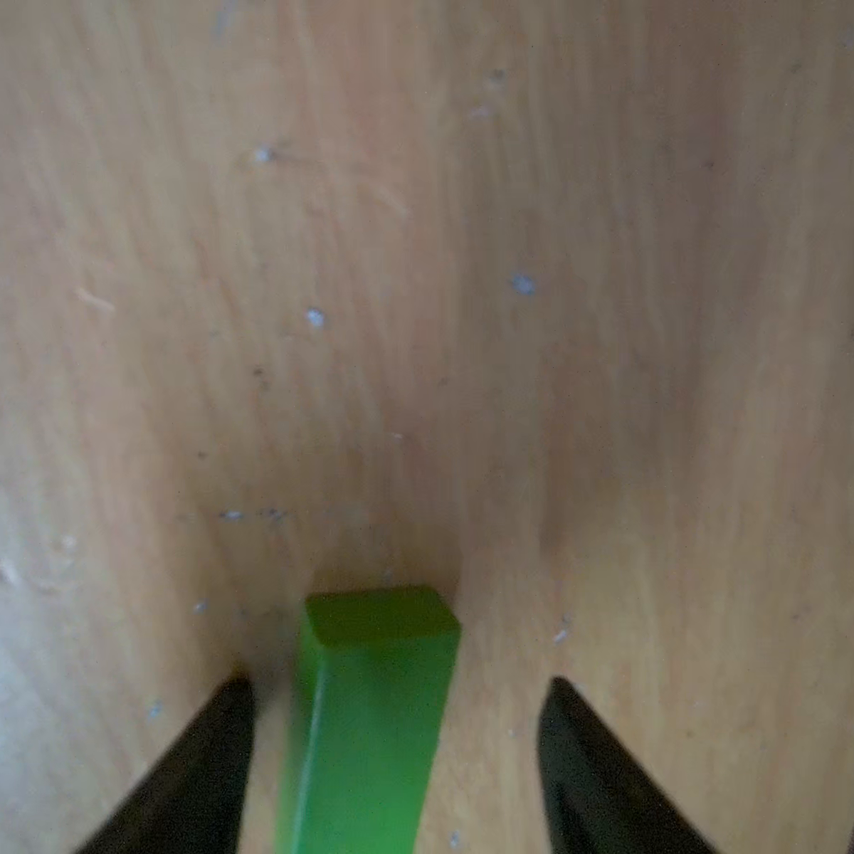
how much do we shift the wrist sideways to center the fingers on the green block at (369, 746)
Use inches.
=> 0.1 inches to the left
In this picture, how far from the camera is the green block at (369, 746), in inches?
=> 3.5 inches
